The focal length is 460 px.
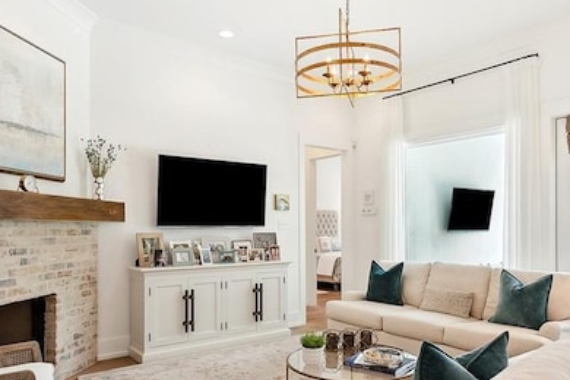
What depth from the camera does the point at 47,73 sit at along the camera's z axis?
3944mm

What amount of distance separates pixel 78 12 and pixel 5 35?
0.95 m

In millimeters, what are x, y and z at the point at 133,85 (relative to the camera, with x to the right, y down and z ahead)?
(-1508, -1038, 4840)

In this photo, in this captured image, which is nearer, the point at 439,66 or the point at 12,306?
the point at 12,306

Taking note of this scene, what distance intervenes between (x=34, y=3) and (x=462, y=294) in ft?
14.2

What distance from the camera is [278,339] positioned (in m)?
4.99

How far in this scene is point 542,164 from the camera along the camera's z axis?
14.6ft

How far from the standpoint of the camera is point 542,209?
4.41 m

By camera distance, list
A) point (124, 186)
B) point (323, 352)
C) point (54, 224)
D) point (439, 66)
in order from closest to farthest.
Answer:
point (323, 352) < point (54, 224) < point (124, 186) < point (439, 66)

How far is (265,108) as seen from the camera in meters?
5.77

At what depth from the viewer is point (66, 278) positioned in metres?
3.98

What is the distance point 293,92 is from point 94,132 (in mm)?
2545

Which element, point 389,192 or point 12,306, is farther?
point 389,192

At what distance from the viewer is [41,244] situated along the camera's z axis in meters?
3.73

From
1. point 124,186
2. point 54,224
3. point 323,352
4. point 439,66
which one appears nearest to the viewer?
point 323,352

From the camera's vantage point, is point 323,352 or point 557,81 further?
point 557,81

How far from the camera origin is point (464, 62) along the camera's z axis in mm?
5270

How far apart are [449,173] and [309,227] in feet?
7.21

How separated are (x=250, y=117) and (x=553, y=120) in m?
3.28

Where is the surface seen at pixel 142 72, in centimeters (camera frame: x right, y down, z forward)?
(-144, -119, 491)

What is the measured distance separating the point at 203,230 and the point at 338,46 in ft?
9.49

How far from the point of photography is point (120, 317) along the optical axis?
15.0 ft

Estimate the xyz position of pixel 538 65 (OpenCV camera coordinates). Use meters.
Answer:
(2.52, -1.23, 4.51)
